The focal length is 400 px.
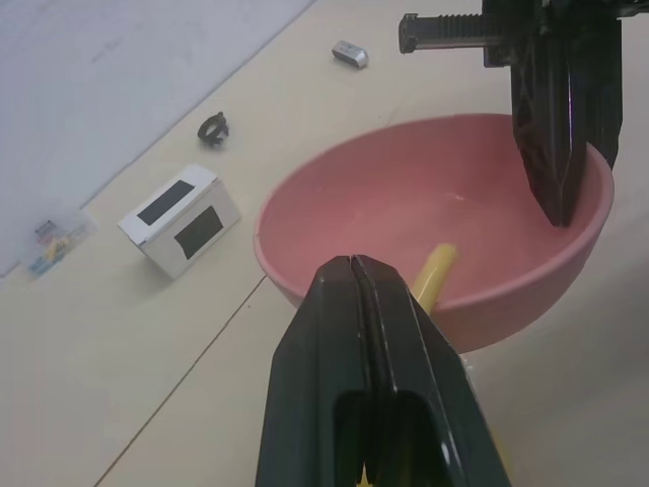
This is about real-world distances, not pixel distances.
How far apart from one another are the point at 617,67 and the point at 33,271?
0.618m

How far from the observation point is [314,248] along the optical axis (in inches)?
7.78

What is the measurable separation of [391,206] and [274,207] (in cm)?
6.5

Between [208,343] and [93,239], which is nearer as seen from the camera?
[208,343]

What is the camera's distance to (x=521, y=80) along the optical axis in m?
0.149

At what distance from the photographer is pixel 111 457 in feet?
0.983

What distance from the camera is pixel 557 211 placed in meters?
0.142

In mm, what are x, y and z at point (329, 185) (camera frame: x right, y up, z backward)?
(2, 32, -213)

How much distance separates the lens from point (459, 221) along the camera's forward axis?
0.197 meters

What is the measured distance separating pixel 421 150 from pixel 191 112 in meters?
0.546

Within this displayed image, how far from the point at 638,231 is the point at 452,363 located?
28.9 cm

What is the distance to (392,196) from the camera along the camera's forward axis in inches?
8.56

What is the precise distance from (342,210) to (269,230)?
0.047 meters

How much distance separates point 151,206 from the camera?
38.7 cm

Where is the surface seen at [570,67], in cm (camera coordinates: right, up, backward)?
(8.3, 6.0, -13.3)

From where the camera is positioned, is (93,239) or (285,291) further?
(93,239)

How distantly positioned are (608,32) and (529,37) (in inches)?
0.95

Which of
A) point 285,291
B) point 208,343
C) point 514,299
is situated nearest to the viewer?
point 514,299

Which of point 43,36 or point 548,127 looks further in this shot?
point 43,36

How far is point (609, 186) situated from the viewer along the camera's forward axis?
121 millimetres

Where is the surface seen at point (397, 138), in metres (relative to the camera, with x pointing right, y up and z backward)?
(0.039, 0.058, -0.214)

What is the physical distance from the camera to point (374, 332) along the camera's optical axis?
0.065m

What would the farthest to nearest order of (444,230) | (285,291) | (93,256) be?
(93,256) > (444,230) > (285,291)
